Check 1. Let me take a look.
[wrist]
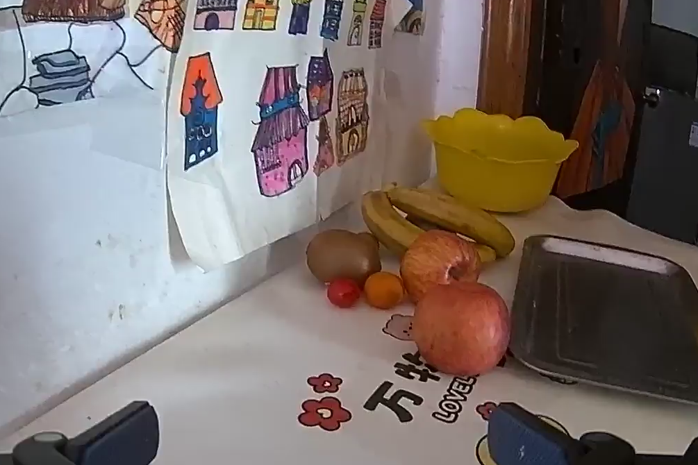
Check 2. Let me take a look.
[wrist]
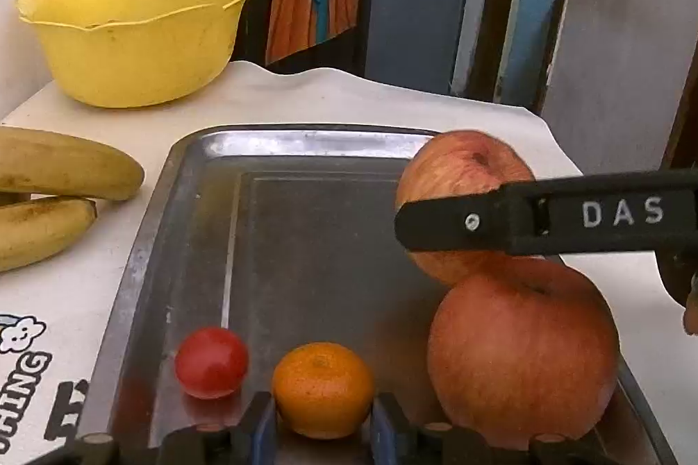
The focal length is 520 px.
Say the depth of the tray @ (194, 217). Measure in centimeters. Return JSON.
{"result_cm": 26.9}
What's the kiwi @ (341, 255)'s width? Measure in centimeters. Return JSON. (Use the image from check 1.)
{"result_cm": 4.3}
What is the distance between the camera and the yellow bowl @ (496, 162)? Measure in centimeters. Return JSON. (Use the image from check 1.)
{"result_cm": 59.9}
